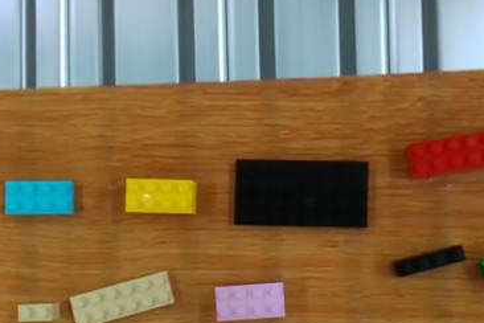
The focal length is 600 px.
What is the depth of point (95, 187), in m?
0.288
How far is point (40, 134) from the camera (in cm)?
28.9
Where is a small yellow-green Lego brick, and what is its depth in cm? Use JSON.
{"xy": [156, 196], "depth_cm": 27.6}
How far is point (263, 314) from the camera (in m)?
0.271
